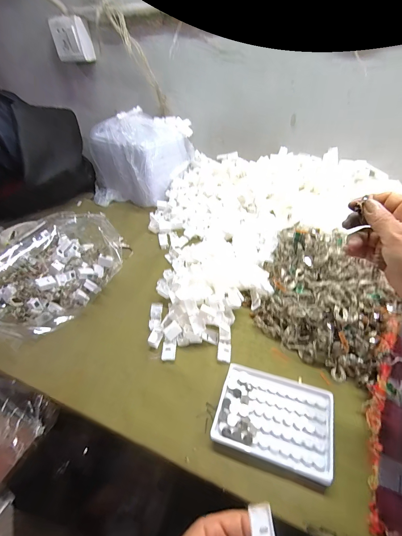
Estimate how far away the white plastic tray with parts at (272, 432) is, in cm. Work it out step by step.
Endpoints: (217, 407), (333, 443)
Real size: about 14.5 cm
Size in the image = sqrt((333 - 217)^2 + (443 - 407)^2) = 121 px
Focal length: about 280 px
Depth = focal length * real size / size in the image = 280 * 14.5 / 121 = 33.6 cm
